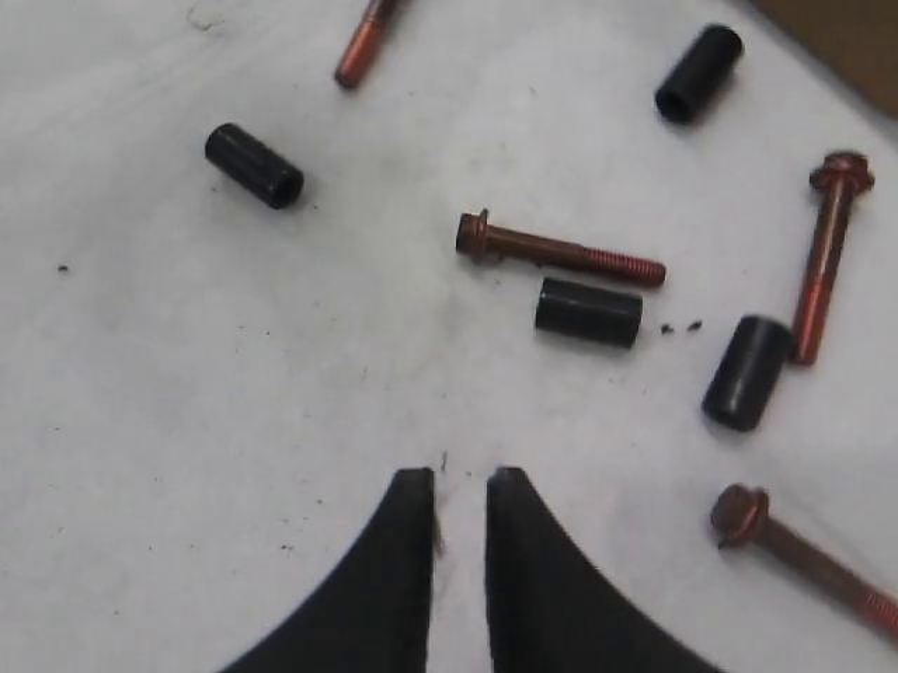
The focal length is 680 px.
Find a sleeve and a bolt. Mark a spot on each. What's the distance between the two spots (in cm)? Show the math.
Sleeve: pixel (590, 310), depth ≈ 22.4 cm
Bolt: pixel (561, 253), depth ≈ 23.7 cm
Offset across the image ≈ 2.1 cm
Depth offset = 23.7 - 22.4 = 1.3 cm
Distance = √(offset across the image² + depth offset²) = √(2.1² + 1.3²) = 2.5 cm
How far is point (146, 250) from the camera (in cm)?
24.9
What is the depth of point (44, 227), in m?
0.252
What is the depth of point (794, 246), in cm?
24.4
